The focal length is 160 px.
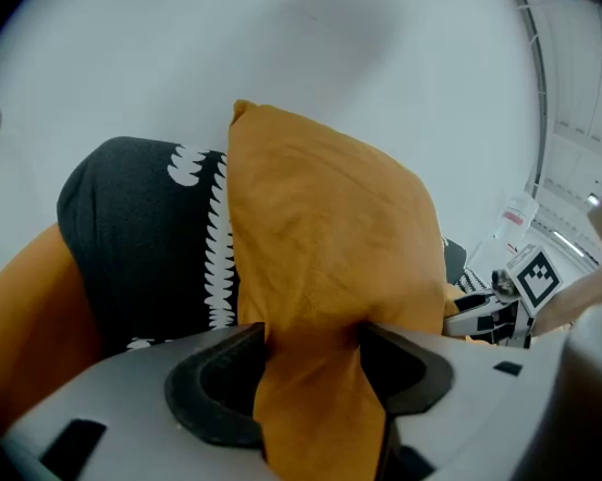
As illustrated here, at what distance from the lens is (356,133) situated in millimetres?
282

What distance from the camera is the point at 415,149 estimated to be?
33.5 cm

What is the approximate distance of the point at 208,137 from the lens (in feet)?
0.72

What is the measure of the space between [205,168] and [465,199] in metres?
0.95

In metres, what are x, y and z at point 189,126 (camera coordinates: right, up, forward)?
(-0.173, 0.173, 0.201)

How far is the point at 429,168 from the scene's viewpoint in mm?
381

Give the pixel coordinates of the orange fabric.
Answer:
(324, 249)

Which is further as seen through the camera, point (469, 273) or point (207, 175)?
point (469, 273)

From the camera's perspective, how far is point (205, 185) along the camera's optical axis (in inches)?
8.36

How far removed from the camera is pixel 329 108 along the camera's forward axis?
0.24 metres

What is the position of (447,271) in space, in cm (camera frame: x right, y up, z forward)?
(71.6, -15.4, 62.2)

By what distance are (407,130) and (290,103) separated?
0.28 metres

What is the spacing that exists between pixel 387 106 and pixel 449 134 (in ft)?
0.92

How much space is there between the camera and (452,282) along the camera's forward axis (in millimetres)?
711

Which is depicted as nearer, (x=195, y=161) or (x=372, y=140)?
(x=195, y=161)

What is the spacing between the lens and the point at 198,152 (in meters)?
0.22

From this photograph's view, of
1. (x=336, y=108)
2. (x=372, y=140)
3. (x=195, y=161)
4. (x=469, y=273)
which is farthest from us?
(x=469, y=273)

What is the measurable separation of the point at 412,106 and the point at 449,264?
2.349 ft
